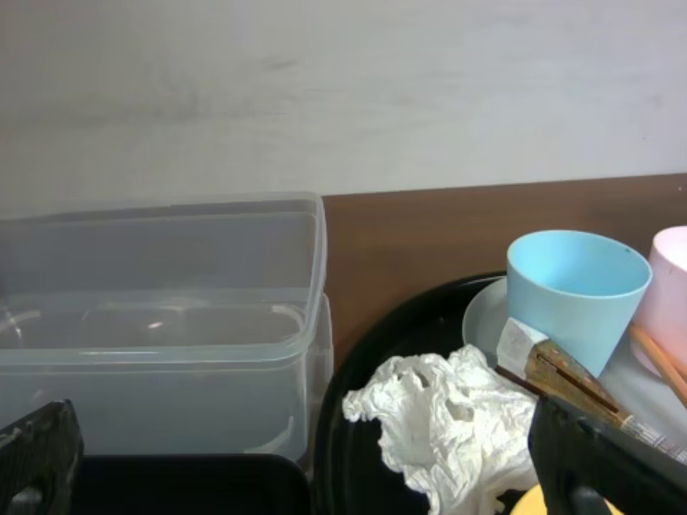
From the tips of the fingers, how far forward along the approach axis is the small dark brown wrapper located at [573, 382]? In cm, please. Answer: 12.6
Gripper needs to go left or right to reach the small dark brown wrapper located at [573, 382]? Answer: right
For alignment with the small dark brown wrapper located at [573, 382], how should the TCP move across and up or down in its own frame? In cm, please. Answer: 14.4 to the right and 9.9 down
